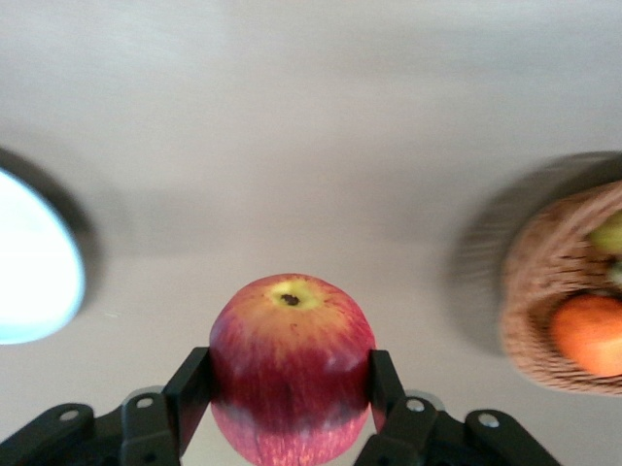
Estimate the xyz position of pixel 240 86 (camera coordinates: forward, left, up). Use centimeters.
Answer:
(29.4, 5.8, 11.8)

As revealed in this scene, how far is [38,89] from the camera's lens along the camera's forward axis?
11.41 inches

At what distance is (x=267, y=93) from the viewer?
297 millimetres

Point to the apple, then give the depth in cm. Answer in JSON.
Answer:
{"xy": [293, 367], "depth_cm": 12.4}

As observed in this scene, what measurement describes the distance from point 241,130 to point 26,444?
25.9cm

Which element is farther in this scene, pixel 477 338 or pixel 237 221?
pixel 477 338

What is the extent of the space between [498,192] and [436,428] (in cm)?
28.8

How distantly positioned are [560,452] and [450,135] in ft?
1.66

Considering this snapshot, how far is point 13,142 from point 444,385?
508mm

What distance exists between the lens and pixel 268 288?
0.14m

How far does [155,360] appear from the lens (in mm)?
426

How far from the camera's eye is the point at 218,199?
337mm

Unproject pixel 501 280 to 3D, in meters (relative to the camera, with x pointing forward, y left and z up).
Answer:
(0.389, -0.194, -0.045)

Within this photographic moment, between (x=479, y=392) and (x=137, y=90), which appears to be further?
(x=479, y=392)

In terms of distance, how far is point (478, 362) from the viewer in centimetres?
44.4

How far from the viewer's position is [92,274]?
36.9 centimetres

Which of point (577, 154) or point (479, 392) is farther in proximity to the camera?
point (479, 392)

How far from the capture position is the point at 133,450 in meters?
0.08
